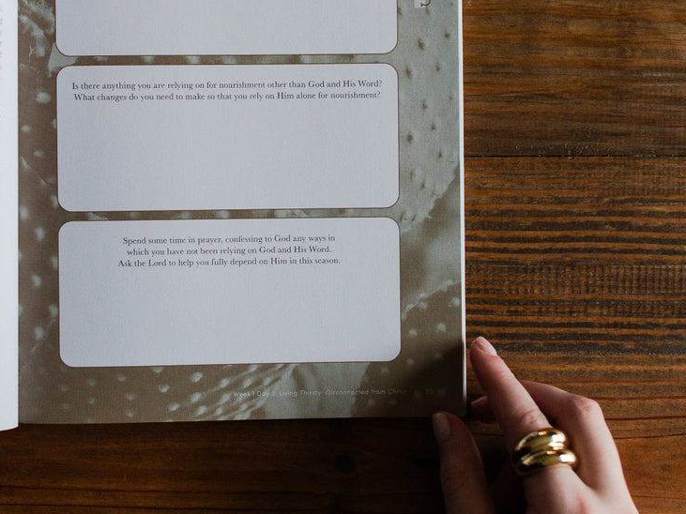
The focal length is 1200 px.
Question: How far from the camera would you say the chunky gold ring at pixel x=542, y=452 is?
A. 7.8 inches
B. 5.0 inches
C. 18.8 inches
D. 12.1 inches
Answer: C

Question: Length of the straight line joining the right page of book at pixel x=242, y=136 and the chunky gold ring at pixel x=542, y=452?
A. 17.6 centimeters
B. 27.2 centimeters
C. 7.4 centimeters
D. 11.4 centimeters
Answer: A

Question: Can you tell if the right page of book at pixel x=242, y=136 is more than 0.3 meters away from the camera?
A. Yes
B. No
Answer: A

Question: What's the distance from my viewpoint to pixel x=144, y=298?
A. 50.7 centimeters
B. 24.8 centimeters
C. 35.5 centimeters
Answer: A

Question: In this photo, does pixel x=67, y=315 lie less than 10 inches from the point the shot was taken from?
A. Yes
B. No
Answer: B

